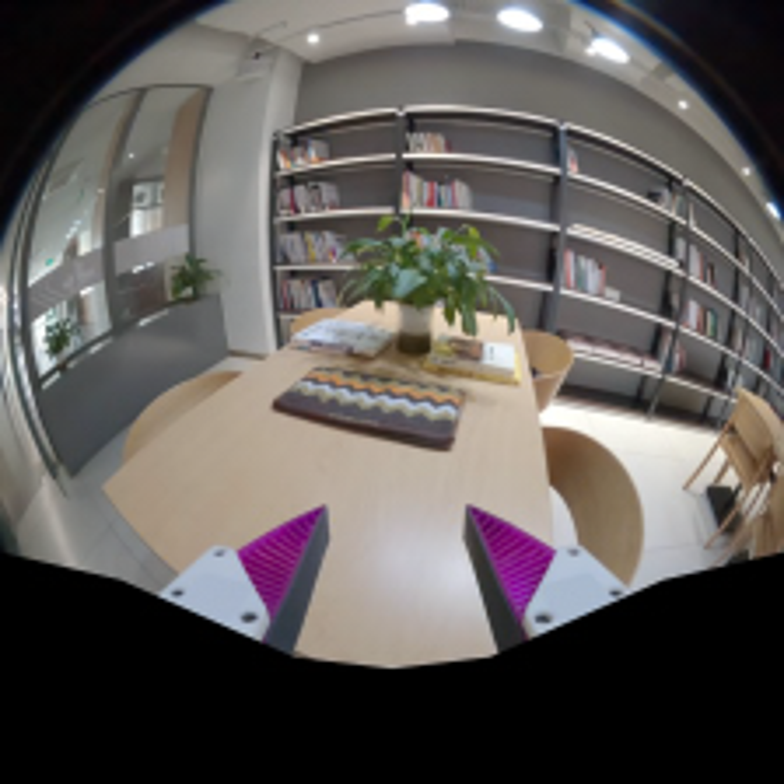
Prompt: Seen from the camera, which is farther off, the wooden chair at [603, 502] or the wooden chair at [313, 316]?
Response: The wooden chair at [313, 316]

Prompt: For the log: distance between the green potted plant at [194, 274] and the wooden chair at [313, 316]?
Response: 71.3 inches

